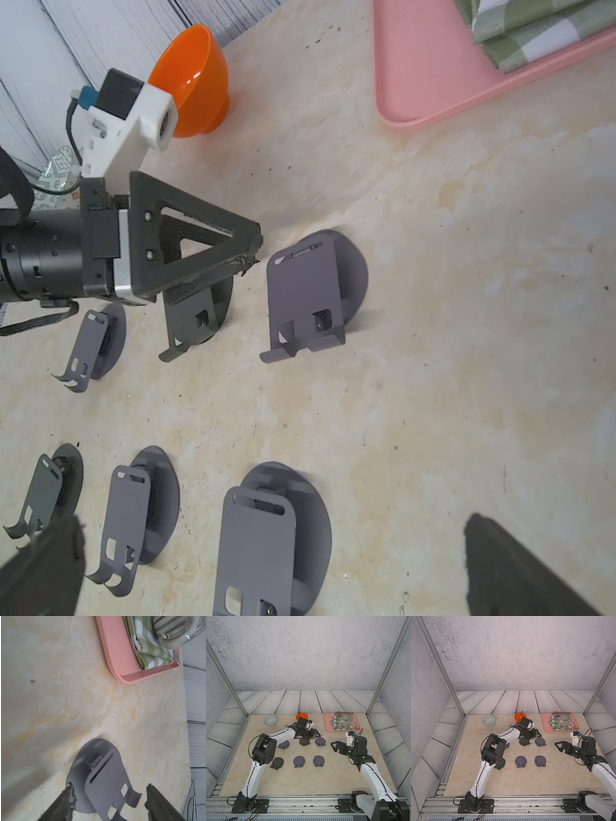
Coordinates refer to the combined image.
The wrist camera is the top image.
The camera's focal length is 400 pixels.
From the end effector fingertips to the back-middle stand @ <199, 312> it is 0.26 m.
